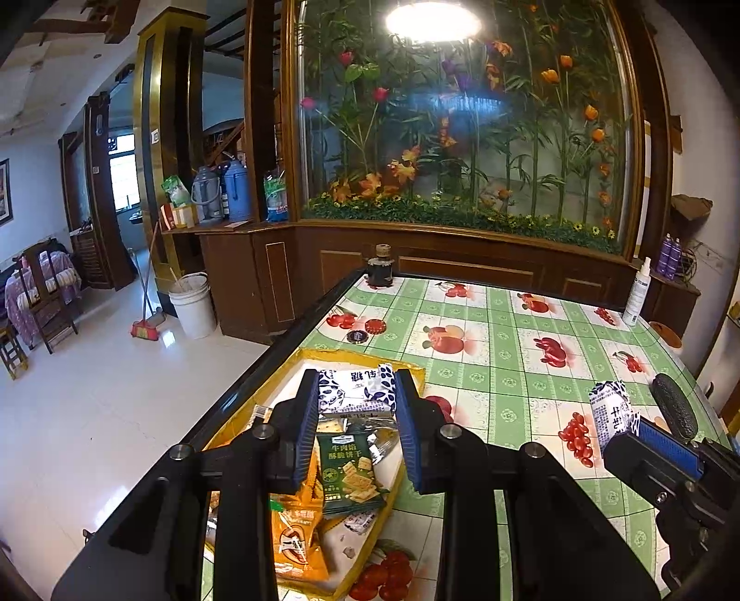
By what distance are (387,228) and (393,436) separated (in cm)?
112.2

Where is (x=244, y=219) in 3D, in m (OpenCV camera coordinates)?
(-0.635, -0.480, 1.501)

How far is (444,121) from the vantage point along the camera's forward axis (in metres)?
1.04

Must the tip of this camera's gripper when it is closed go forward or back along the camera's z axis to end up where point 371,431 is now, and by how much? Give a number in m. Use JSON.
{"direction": "forward", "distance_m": 0.139}

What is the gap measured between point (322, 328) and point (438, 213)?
39.69 inches

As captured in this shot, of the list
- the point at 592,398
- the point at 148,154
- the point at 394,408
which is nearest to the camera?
the point at 394,408

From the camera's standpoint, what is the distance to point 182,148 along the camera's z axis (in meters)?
1.56

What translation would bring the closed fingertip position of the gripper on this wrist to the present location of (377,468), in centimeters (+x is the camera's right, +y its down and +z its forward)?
(2.3, 14.0, 13.5)

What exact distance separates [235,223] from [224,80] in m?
3.74

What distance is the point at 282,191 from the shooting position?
138.6 centimetres

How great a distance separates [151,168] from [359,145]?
150.3cm

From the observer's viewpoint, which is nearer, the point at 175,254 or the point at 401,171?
the point at 401,171

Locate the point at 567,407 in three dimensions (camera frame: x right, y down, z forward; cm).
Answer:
(30.1, 14.8, 30.3)

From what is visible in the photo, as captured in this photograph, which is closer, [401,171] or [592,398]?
[592,398]

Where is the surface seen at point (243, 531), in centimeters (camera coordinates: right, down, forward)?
(-2.3, 4.7, 4.1)

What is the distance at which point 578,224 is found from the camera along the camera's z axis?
1.05 meters

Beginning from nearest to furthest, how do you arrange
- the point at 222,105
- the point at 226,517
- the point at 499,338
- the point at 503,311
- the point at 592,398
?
1. the point at 226,517
2. the point at 592,398
3. the point at 499,338
4. the point at 503,311
5. the point at 222,105

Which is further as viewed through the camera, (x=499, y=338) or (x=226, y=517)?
(x=499, y=338)

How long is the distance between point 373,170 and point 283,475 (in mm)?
1373

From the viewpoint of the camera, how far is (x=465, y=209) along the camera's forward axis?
122.6 centimetres

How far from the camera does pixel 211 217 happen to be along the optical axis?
57.82 inches

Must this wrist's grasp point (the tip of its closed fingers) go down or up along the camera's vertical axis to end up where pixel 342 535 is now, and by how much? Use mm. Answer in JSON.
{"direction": "down", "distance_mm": 177}

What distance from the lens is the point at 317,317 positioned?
53.8cm

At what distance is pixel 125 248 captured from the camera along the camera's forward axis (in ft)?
8.73

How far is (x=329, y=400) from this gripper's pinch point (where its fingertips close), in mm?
21

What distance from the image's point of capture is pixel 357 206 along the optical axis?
1.35 meters

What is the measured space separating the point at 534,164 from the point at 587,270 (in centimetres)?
57.1
